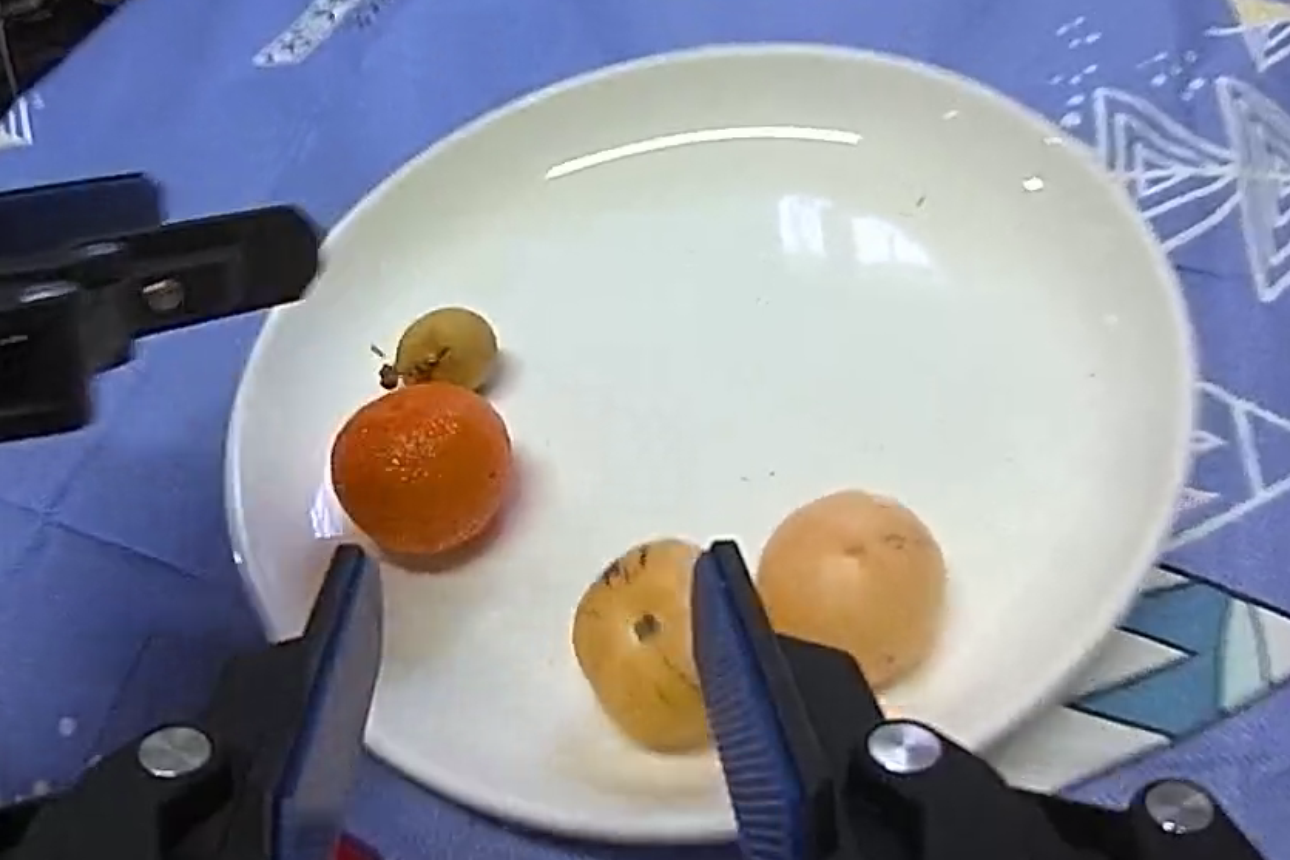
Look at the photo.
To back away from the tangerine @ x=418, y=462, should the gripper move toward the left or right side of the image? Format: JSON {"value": "right"}
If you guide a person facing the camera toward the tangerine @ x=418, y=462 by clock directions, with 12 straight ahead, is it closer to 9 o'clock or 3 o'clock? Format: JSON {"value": "3 o'clock"}
